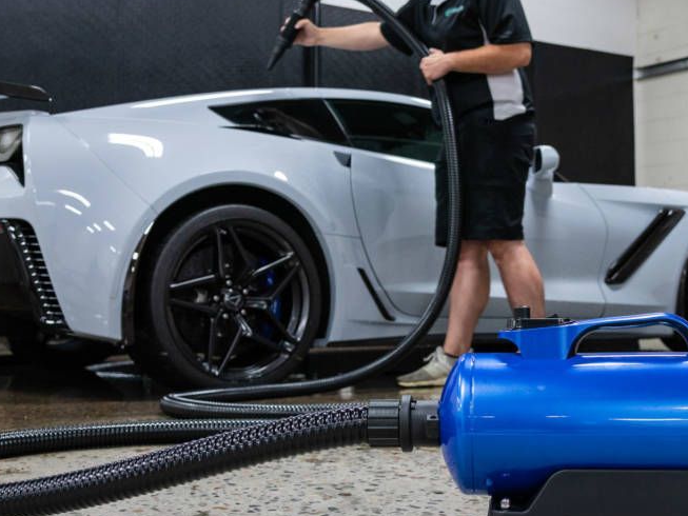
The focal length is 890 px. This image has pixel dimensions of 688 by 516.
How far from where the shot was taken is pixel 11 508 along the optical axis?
1268 millimetres

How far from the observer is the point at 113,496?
1.21m

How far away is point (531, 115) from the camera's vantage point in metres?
3.23

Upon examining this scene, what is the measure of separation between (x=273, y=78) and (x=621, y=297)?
425 centimetres

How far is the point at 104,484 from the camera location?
1208mm

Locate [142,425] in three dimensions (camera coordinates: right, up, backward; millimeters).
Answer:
(-440, -368, -1958)

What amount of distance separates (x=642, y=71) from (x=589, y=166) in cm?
141

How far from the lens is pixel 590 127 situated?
30.9ft

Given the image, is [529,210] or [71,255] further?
[529,210]

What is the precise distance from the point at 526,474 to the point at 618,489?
11 cm

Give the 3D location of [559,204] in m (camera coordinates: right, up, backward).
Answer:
(0.94, 0.23, -3.81)

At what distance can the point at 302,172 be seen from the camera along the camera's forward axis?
10.4ft

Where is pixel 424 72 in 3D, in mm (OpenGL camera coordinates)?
(278, 644, -3060)

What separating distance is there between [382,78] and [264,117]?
4735 millimetres

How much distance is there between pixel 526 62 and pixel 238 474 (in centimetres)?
192

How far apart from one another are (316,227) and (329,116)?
0.51 metres

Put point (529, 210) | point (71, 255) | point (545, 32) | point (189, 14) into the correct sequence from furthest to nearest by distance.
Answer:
point (545, 32) → point (189, 14) → point (529, 210) → point (71, 255)

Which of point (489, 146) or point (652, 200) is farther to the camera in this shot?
point (652, 200)

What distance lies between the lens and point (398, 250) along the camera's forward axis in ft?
11.0

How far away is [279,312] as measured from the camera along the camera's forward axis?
319 centimetres

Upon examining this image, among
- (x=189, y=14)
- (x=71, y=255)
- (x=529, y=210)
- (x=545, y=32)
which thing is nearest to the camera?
(x=71, y=255)

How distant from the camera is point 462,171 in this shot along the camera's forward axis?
10.3ft

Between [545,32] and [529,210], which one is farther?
[545,32]
